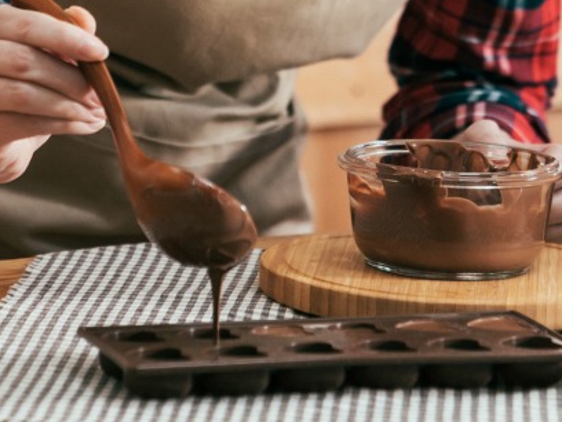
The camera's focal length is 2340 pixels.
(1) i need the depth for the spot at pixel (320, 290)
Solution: Around 1141 mm.
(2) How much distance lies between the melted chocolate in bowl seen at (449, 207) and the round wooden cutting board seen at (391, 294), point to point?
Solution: Around 54 mm.
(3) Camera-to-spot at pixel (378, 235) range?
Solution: Around 1169 mm.
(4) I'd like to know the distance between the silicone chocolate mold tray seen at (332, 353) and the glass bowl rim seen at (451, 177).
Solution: Around 157 mm.
